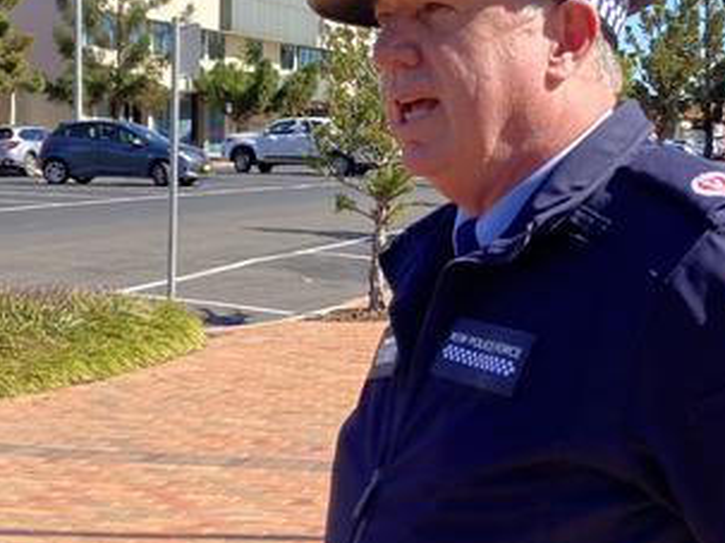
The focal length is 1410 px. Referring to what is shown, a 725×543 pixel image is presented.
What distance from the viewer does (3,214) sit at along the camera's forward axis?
2399 cm

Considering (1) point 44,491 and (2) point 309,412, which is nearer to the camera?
(1) point 44,491

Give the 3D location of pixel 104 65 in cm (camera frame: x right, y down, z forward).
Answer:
(-873, -701, 4888)

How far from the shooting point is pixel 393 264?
1903 mm

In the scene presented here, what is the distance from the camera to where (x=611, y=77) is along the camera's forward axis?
1707 mm

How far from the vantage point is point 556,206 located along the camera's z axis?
146 centimetres

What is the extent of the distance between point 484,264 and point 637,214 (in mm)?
168

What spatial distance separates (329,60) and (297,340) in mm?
3125

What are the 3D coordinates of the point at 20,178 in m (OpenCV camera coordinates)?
(-8.78, -2.43, 37.47)

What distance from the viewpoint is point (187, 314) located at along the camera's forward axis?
11375 millimetres

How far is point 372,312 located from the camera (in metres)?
12.9

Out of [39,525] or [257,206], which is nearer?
[39,525]

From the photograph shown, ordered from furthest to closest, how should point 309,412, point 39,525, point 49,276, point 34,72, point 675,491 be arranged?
point 34,72 > point 49,276 > point 309,412 > point 39,525 > point 675,491

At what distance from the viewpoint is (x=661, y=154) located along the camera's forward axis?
5.11 feet

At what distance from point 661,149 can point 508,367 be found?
0.37m

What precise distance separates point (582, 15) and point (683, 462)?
580mm

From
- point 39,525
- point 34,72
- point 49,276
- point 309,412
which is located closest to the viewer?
point 39,525

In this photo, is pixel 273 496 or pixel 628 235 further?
pixel 273 496

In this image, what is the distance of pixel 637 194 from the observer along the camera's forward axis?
146 cm

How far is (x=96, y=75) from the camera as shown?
4860 cm

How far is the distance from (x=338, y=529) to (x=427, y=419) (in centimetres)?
25

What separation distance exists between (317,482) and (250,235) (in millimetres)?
14667

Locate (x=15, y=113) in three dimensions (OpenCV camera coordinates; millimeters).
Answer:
(-13014, -5985, 54667)
